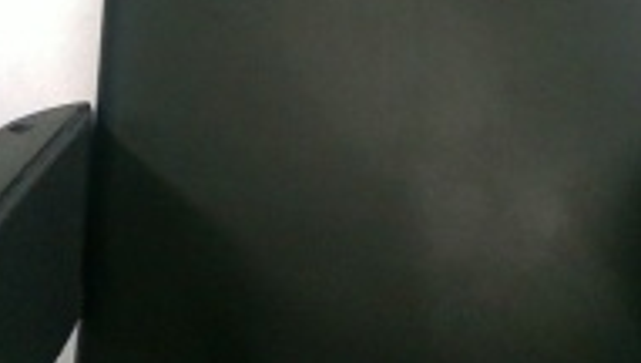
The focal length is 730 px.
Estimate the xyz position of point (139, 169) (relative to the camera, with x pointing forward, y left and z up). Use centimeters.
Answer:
(8.2, 2.0, 0.1)

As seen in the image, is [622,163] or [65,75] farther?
[65,75]

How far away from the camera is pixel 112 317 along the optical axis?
0.265 ft

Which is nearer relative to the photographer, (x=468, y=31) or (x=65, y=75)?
(x=468, y=31)

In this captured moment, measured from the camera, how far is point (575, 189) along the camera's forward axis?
82 millimetres

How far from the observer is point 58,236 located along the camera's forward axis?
7.5 cm

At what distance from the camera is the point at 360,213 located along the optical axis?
0.262 ft

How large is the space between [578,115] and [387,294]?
29mm

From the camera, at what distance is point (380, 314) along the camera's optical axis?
0.080 metres

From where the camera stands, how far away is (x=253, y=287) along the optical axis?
80 millimetres

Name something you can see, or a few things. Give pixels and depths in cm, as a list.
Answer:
- phone case [380,92]: 8.0 cm

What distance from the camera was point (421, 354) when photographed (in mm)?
80

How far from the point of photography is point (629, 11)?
8.4 centimetres

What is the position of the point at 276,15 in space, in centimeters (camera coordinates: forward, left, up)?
(8.2, 0.5, 1.9)

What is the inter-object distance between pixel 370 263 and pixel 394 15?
2.8 cm
